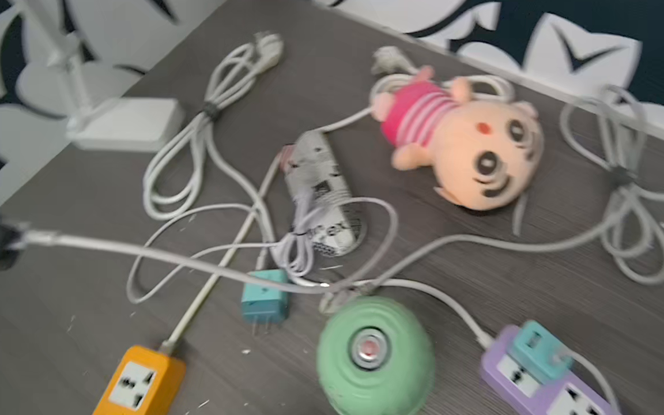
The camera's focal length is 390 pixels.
| the spot at pixel (28, 102) camera distance | 591 millimetres |
| the spot at pixel (330, 124) depth (from camera) | 526 millimetres |
| camera depth of the spot at pixel (97, 21) | 625 millimetres |
